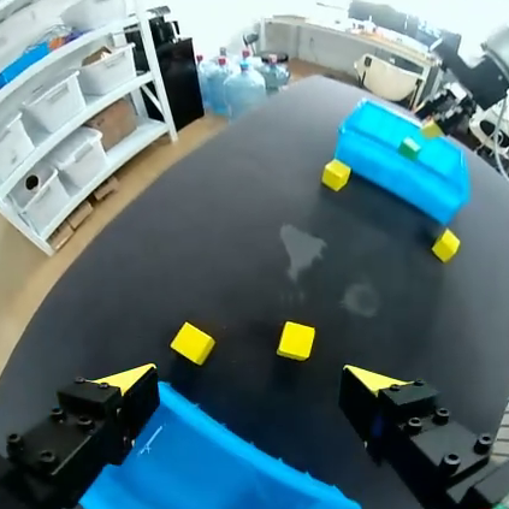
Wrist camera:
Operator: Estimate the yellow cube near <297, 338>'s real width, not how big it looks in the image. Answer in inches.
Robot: ~1.2 inches
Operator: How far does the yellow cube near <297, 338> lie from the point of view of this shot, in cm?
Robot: ~23.5 centimeters
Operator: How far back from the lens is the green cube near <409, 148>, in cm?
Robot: ~31.3 centimeters
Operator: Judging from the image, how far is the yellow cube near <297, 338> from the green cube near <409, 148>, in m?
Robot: ~0.353 meters
